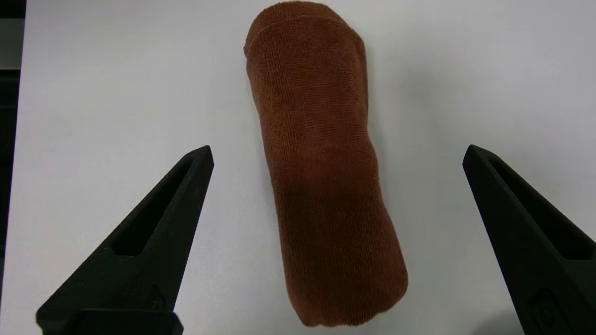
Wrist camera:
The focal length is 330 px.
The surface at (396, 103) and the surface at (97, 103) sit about 20 cm from each other.
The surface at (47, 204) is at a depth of 20 cm.
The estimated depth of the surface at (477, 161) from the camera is 11 cm.
